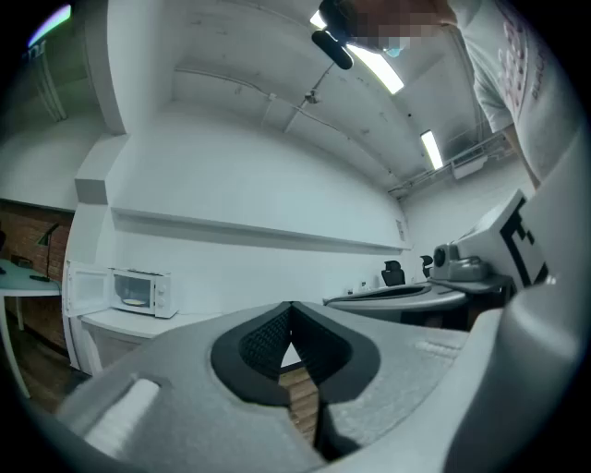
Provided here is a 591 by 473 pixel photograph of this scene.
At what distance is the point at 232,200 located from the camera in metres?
1.199

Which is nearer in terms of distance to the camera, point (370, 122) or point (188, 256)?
point (188, 256)

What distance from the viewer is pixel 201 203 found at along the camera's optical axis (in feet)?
3.439

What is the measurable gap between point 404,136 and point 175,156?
3680mm

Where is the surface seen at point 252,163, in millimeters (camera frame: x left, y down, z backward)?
(468, -791, -1424)

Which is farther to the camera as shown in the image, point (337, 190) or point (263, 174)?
point (337, 190)

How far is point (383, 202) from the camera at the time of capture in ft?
9.930

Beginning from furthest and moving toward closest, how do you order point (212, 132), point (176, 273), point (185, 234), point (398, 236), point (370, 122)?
point (398, 236) → point (370, 122) → point (212, 132) → point (185, 234) → point (176, 273)

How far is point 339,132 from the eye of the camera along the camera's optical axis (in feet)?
6.131

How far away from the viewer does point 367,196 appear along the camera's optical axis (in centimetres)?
261.6

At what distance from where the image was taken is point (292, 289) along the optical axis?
56.26 inches

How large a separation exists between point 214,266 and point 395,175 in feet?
12.880

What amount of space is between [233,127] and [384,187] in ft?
12.393

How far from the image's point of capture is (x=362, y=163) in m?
2.598

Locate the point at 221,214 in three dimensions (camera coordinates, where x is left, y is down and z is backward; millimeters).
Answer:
(632, -172, -1114)

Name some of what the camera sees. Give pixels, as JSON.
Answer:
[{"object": "open microwave", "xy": [149, 293]}, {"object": "bench", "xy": [119, 323]}]

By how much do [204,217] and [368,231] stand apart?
93.79 inches

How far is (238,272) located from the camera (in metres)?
1.210
